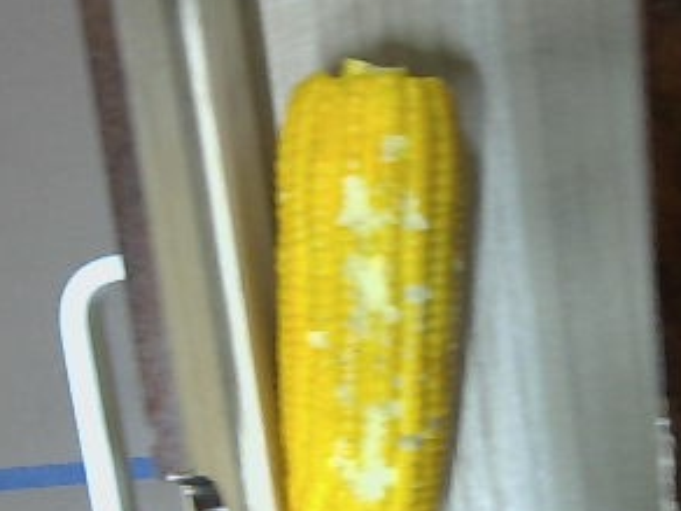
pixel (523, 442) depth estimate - 36.6 centimetres.
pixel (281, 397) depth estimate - 33.3 centimetres.
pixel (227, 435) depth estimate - 31.6 centimetres.
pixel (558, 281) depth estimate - 35.3 centimetres.
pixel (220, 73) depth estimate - 31.8 centimetres.
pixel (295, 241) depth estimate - 31.8 centimetres.
